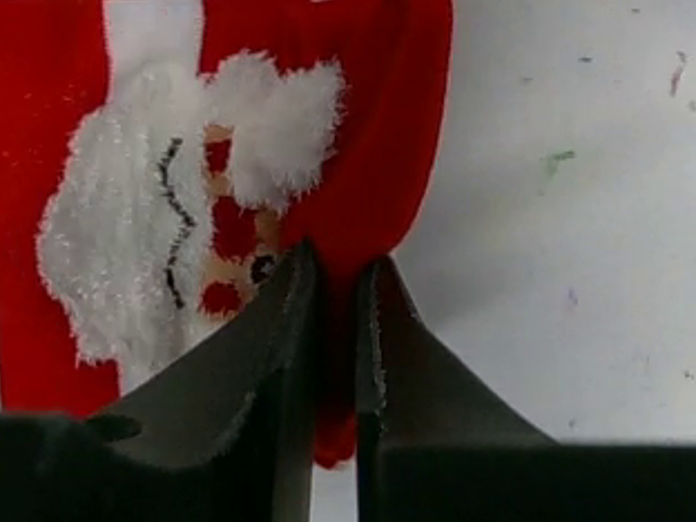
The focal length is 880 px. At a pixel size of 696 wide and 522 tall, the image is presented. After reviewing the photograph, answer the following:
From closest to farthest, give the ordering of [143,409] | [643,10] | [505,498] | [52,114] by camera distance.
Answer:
[505,498] → [143,409] → [52,114] → [643,10]

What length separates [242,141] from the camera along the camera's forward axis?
142mm

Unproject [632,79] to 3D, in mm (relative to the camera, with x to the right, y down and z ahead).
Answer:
(56, -36, 168)

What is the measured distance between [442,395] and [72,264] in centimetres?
8.0

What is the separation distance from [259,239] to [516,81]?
57 mm

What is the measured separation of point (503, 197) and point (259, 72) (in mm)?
56

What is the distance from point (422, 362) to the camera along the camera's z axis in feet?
0.32

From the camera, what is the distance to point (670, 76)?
17.0 centimetres

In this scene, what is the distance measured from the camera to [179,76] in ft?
0.45

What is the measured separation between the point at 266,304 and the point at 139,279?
1.55 inches

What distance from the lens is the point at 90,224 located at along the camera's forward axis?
0.14 m

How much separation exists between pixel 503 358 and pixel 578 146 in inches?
1.83

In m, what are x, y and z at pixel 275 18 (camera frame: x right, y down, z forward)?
(-0.012, -0.039, 0.139)

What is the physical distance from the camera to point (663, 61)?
168 mm

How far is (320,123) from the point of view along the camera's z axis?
143 millimetres

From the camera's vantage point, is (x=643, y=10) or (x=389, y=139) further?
(x=643, y=10)

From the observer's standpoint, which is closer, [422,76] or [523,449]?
[523,449]

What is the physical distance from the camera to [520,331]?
18.2 centimetres

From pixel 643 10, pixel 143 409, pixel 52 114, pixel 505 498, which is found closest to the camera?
pixel 505 498

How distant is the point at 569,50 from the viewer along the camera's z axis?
0.16 meters

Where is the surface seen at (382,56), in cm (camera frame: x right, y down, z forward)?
(0.6, -3.4, 14.1)

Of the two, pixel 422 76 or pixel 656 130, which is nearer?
pixel 422 76

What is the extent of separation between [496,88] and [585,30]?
21mm
